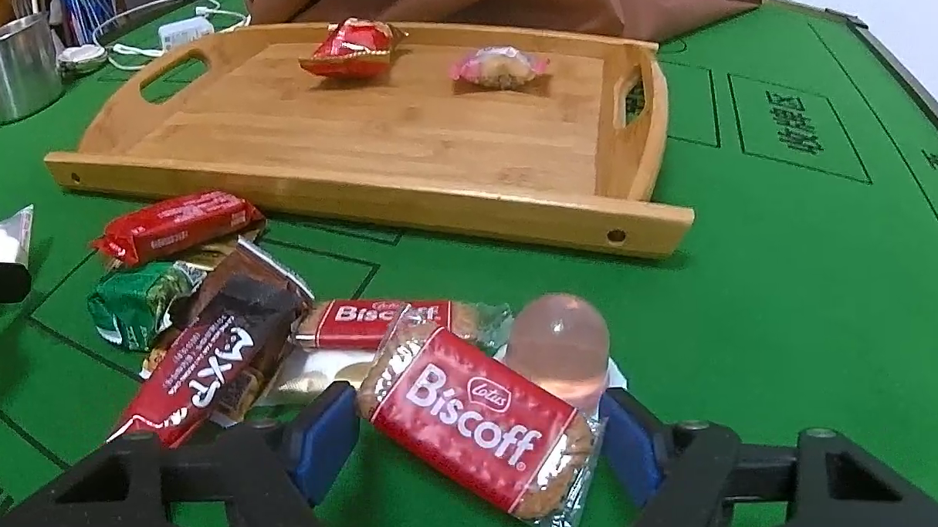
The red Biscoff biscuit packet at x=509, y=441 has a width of 31 mm.
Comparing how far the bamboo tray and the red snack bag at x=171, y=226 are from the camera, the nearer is the red snack bag.
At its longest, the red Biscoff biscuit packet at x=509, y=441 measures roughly 59 mm.
